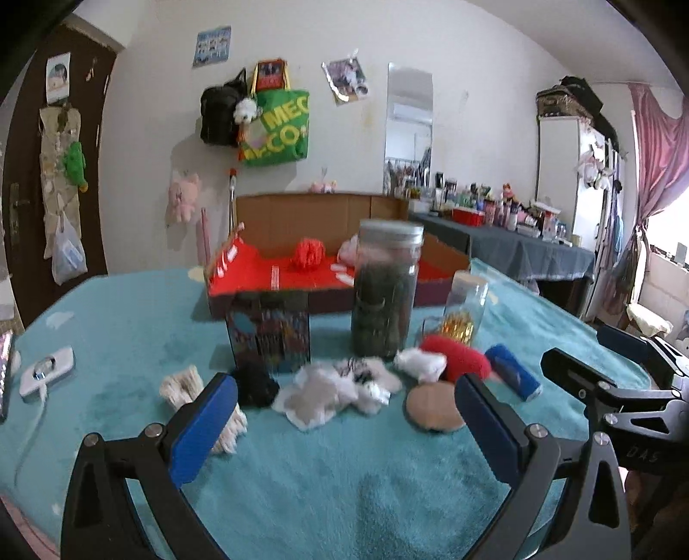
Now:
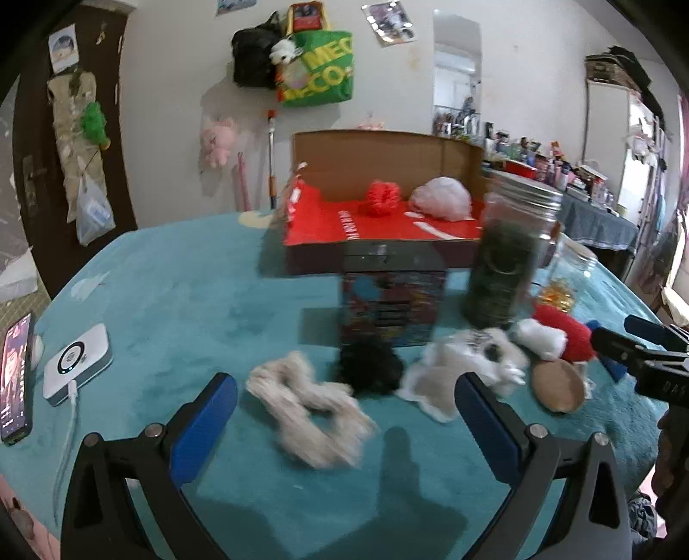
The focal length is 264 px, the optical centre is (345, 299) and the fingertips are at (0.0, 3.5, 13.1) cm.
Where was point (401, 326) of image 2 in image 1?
[280, 355]
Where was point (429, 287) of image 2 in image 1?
[295, 323]
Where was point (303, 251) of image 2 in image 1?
[221, 300]
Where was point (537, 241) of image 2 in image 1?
[404, 277]
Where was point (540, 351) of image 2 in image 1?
[416, 375]
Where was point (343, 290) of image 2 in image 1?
[228, 326]
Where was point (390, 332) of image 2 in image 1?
[271, 359]
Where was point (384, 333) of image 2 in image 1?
[266, 360]
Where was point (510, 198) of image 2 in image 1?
[376, 242]
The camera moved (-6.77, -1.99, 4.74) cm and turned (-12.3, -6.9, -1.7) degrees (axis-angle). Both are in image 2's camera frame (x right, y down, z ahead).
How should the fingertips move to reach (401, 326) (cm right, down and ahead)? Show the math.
Match in image 1: (280, 355)
Lens distortion: small
Without the rotation = (280, 355) rotated by (12.3, 6.9, 1.7) degrees = (313, 295)
Disparity in x = 313 - 401 = -88 px
Pixels from centre = 313 - 345 = -32 px
Depth = (focal length · move right - pixels from centre · move ahead) / disparity = (264 · (-6.77) - (-32) · 4.74) / (-88) = (-1787.28 - (-151.68)) / (-88) = -1635.6 / (-88) = 18.6 cm
Right of the camera ≈ 4.1 cm
Down from the camera ≈ 2.0 cm
From the fingertips = (right, down, depth) - fingertips = (4.1, 2.0, 18.6) - (0.0, 3.5, 13.1) = (4.1, -1.5, 5.5) cm
Would the fingertips close on that exact spot? no
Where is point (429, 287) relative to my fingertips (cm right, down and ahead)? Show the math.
Match in image 1: (295, 323)
Lens distortion: small
Without the rotation = (295, 323) rotated by (12.3, 6.9, 1.7) degrees = (327, 265)
Disparity in x = 327 - 429 = -102 px
Pixels from centre = 327 - 345 = -18 px
Depth = (focal length · move right - pixels from centre · move ahead) / disparity = (264 · (-6.77) - (-18) · 4.74) / (-102) = (-1787.28 - (-85.32)) / (-102) = -1701.96 / (-102) = 16.7 cm
Right of the camera ≈ 5.5 cm
Down from the camera ≈ -0.7 cm
From the fingertips = (right, down, depth) - fingertips = (5.5, -0.7, 16.7) - (0.0, 3.5, 13.1) = (5.5, -4.2, 3.6) cm
Would the fingertips close on that exact spot? no
